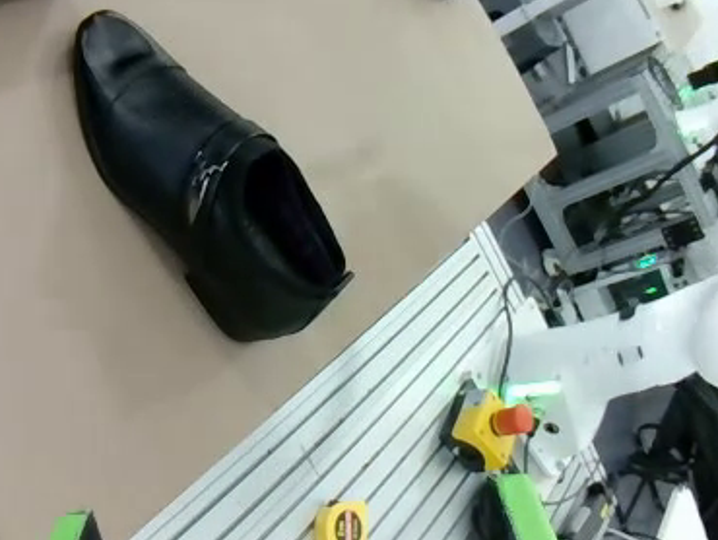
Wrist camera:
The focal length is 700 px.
Is the spot at (583, 311) nearer than 200cm to the camera or not? True or false? Answer: false
Estimate depth: the spot at (633, 24). Round it. Answer: about 358cm
Estimate the distance from the camera to the spot at (39, 67). Round it. Answer: about 46cm
Which is closer: the spot at (579, 47), the spot at (212, 335)? Answer: the spot at (212, 335)
How far is the spot at (317, 135) from where the picture was taken? Round it. Answer: about 65cm
